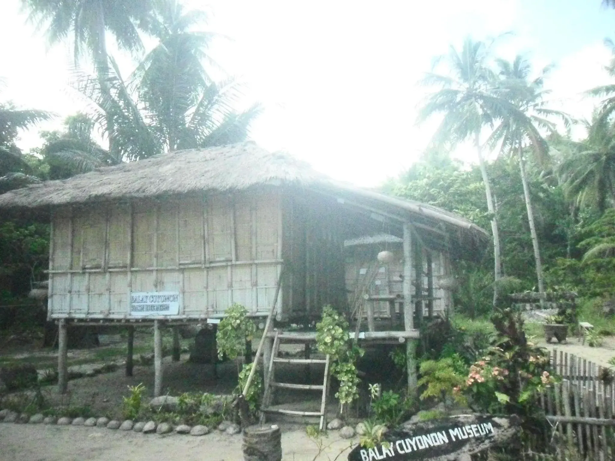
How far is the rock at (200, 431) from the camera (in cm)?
710.9
